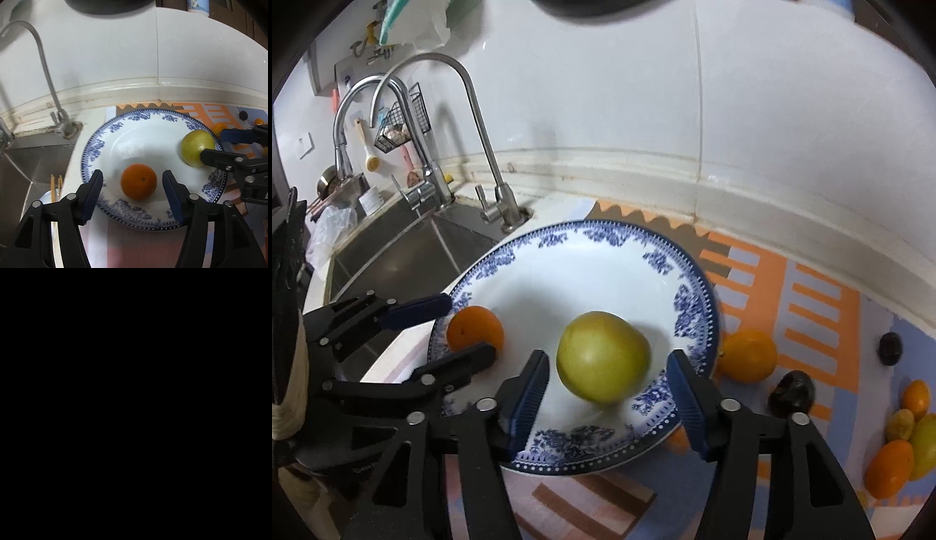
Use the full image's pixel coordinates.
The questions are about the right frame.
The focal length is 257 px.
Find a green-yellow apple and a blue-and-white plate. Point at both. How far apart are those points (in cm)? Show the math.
Green-yellow apple: pixel (604, 364), depth ≈ 10.9 cm
Blue-and-white plate: pixel (587, 258), depth ≈ 22.2 cm
Offset across the image ≈ 6.1 cm
Depth offset = 22.2 − 10.9 = 11.3 cm
Distance = √(offset across the image² + depth offset²) = √(6.1² + 11.3²) = 12.8 cm
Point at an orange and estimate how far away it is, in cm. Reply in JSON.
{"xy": [475, 328], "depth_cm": 14.6}
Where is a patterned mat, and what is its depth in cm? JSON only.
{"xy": [812, 299], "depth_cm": 16.1}
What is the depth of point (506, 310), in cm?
19.3
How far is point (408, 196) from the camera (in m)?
0.369
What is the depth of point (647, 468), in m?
0.108
